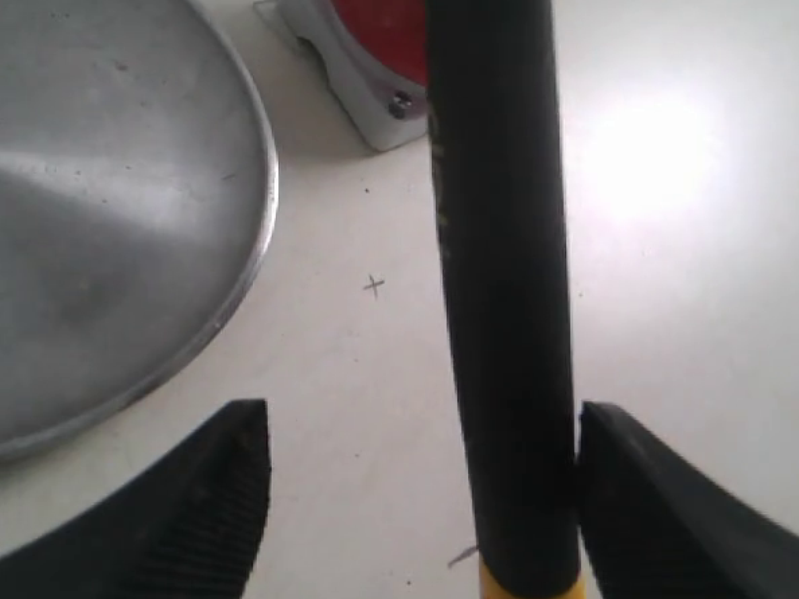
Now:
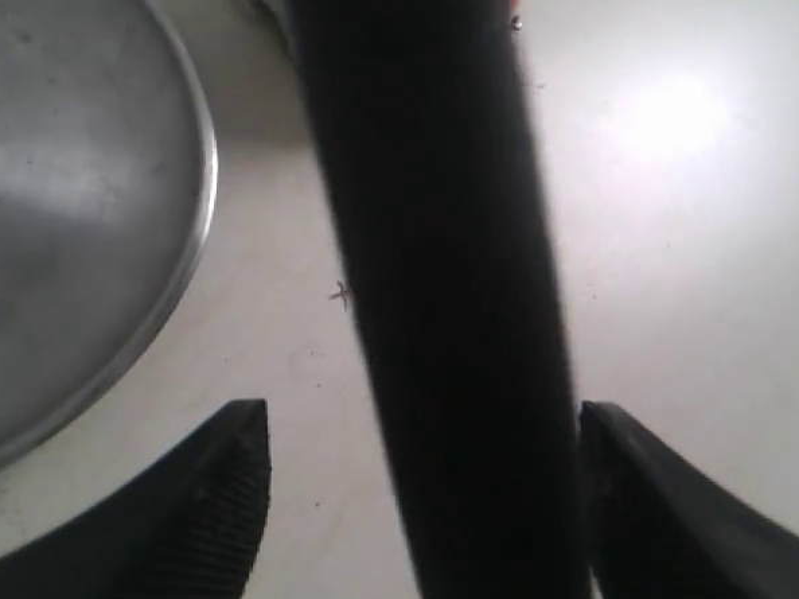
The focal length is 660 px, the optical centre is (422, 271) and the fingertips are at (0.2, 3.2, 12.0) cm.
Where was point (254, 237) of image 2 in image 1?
[306, 236]
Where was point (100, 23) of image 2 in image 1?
[182, 55]
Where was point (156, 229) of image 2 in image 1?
[231, 226]
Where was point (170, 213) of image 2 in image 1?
[242, 213]
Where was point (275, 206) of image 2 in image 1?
[321, 210]
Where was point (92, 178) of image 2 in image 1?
[178, 184]
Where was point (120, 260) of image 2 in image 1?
[202, 251]
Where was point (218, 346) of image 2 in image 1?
[277, 325]
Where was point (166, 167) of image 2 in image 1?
[237, 175]
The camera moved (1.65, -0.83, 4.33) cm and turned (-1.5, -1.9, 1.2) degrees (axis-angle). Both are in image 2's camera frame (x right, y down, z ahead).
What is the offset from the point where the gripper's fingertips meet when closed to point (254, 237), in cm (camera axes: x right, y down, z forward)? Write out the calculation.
Same point in image 1: (306, 236)
Lens distortion: small
Corrected for the turn = (306, 236) rotated by (1.5, 1.9, -1.2) degrees = (327, 221)
Shift in x = 327 − 254 = 73 px
Pixels from centre = 327 − 422 = -95 px
Depth = (focal length × move right − pixels from centre × move ahead) ÷ shift = (660 × 1.65 − (-95) × 4.33) ÷ 73 = (1089 − (-411.35)) ÷ 73 = 1500.35 ÷ 73 = 20.6 cm
Right of the camera = (x − centre x) × depth ÷ focal length = (254 − 422) × 20.6 ÷ 660 = -5.2 cm
Down from the camera = (y − centre y) × depth ÷ focal length = (237 − 271) × 20.6 ÷ 660 = -1.1 cm
Offset = (right, down, depth) − fingertips = (-5.2, -1.1, 20.6) − (0.2, 3.2, 12.0) = (-5.4, -4.3, 8.6) cm
Would the fingertips close on that exact spot? no
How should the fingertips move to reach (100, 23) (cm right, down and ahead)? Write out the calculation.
Same point in image 1: (182, 55)
Lens distortion: small
Corrected for the turn = (182, 55) rotated by (1.5, 1.9, -1.2) degrees = (200, 43)
Shift in x = 200 − 100 = 100 px
Pixels from centre = 200 − 422 = -222 px
Depth = (focal length × move right − pixels from centre × move ahead) ÷ shift = (660 × 1.65 − (-222) × 4.33) ÷ 100 = (1089 − (-961.26)) ÷ 100 = 2050.26 ÷ 100 = 20.5 cm
Right of the camera = (x − centre x) × depth ÷ focal length = (100 − 422) × 20.5 ÷ 660 = -10.0 cm
Down from the camera = (y − centre y) × depth ÷ focal length = (23 − 271) × 20.5 ÷ 660 = -7.7 cm
Offset = (right, down, depth) − fingertips = (-10.0, -7.7, 20.5) − (0.2, 3.2, 12.0) = (-10.2, -10.9, 8.5) cm
Would the fingertips close on that exact spot? no
